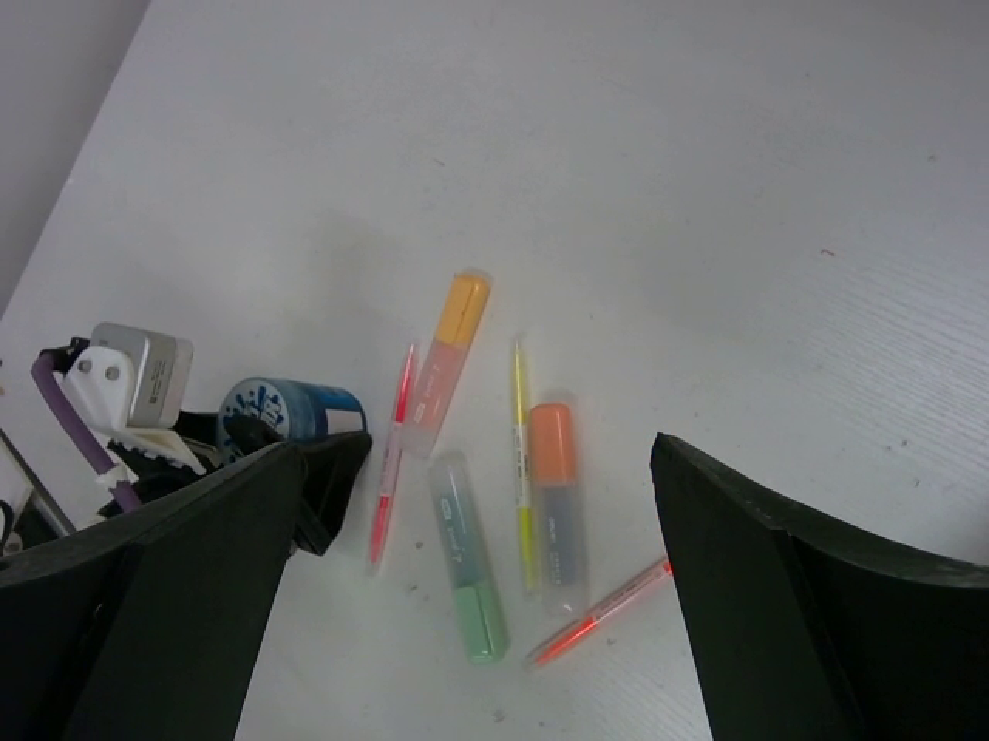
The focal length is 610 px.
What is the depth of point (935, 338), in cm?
28.3
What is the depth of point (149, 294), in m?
0.52
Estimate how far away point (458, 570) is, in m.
0.36
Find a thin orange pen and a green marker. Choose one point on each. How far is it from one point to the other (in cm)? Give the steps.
Thin orange pen: pixel (558, 644), depth ~ 33.8 cm
Green marker: pixel (475, 595), depth ~ 34.9 cm
Gap across the image ~ 5.3 cm
Depth gap = 34.9 - 33.8 = 1.1 cm
Total distance = sqrt(gap across the image**2 + depth gap**2) = sqrt(5.3**2 + 1.1**2) = 5.4 cm
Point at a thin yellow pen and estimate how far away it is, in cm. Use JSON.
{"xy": [519, 385], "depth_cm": 36.4}
